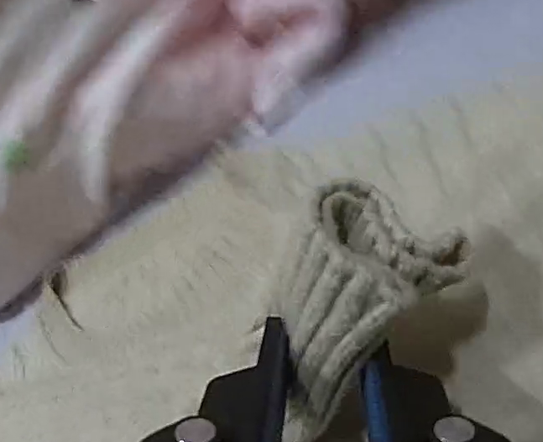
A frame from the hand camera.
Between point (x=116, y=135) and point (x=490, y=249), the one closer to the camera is point (x=490, y=249).
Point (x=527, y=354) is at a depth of 13.2 centimeters.
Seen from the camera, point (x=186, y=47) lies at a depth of 21.4 centimeters.
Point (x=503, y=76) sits 17.2 centimeters from the camera.
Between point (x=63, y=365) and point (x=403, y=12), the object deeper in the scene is point (x=63, y=365).
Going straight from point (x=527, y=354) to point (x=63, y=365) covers 26.4 centimeters.
